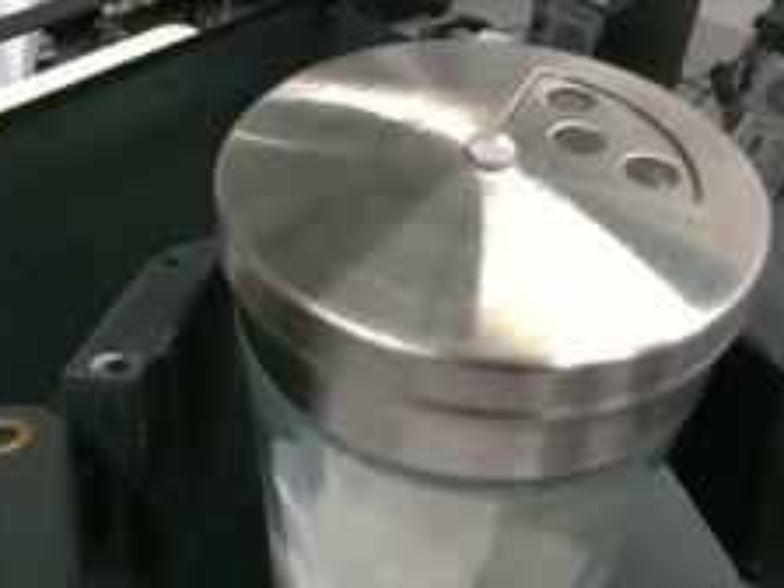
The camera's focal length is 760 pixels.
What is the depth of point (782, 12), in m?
1.373
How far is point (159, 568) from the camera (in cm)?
7.2
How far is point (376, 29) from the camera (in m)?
0.314
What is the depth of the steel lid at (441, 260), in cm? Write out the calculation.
Real size ≈ 3.8 cm
Edge pixels: (225, 260), (761, 260)
Apparent size = 761 − 225 = 536 px
Depth = focal length × real size ÷ apparent size = 760 × 3.8 ÷ 536 = 5.4 cm
